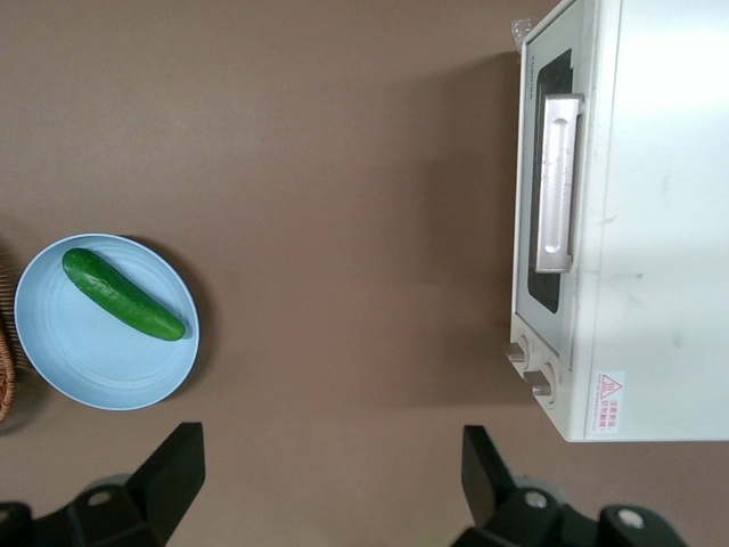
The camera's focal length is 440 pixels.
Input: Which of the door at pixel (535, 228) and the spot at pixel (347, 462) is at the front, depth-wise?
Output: The door at pixel (535, 228)
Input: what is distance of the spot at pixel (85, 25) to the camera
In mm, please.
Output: 478 millimeters
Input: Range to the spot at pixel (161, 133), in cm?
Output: 50.2 centimeters
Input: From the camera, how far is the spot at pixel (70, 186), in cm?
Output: 51.5 centimeters
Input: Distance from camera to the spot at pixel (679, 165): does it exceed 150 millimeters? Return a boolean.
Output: True
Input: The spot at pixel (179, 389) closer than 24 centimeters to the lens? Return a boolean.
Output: False
